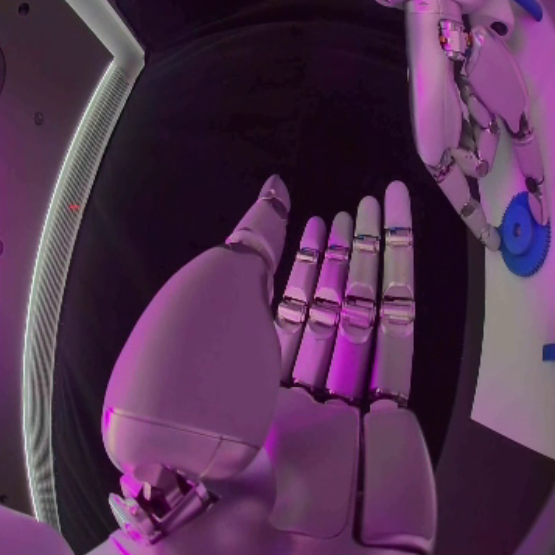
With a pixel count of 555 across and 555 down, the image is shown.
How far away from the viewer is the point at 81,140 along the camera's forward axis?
0.79 meters

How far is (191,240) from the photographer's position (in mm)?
535

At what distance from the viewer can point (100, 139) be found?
890 mm

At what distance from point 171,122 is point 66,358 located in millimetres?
1037

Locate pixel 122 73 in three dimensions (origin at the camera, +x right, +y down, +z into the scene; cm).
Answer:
(-103.6, -113.5, 93.0)

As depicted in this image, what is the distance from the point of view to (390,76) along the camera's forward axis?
0.49 meters

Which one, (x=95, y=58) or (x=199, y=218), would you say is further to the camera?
(x=95, y=58)

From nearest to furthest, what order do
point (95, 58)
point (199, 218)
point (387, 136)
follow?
1. point (387, 136)
2. point (199, 218)
3. point (95, 58)

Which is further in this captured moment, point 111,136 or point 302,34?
point 111,136

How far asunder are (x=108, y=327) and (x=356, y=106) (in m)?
0.95

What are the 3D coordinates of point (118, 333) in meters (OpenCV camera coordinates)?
(-0.521, 0.159, 0.574)

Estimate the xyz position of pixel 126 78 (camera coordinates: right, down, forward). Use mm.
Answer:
(-1012, -1116, 966)

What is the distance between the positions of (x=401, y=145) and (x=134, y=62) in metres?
1.71

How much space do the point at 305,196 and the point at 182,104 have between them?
63.1 centimetres

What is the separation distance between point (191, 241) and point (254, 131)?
0.981ft

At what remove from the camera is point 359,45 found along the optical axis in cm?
53.5

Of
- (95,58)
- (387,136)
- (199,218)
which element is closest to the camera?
(387,136)

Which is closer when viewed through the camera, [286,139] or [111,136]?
[286,139]

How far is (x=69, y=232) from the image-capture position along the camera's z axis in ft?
2.60

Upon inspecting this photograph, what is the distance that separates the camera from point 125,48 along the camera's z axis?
0.88 m

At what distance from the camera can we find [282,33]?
1.876ft

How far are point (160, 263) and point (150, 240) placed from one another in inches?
3.83

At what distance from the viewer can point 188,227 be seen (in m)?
0.55
